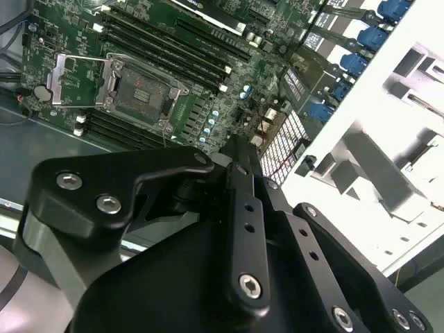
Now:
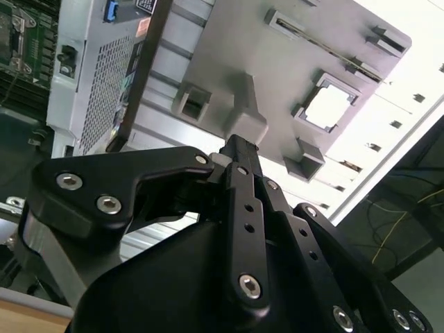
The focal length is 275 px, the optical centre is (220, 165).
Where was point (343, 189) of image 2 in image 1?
[425, 226]
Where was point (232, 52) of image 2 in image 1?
hidden
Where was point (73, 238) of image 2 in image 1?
on the gripper
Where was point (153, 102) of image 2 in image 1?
hidden
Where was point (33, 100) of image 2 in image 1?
hidden
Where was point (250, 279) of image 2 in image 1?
on the gripper
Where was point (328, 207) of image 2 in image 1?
[409, 240]
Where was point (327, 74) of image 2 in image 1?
[438, 136]
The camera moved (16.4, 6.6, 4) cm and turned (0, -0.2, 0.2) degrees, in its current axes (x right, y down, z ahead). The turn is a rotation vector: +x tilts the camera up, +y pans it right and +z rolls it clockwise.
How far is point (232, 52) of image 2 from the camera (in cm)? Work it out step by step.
In image 1: hidden, so can't triangulate
Estimated depth ~ 32.0 cm
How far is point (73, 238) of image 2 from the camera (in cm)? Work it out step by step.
In image 1: it moves with the camera, so can't triangulate
Estimated depth ~ 6.8 cm
